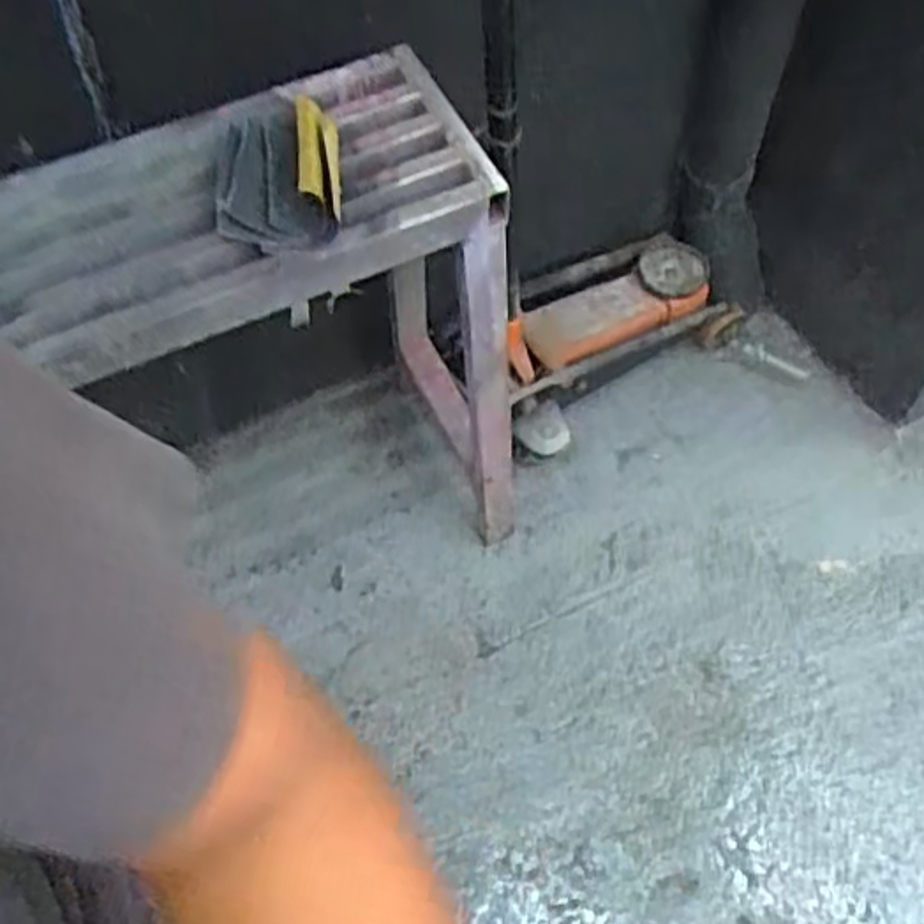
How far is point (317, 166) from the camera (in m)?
0.981
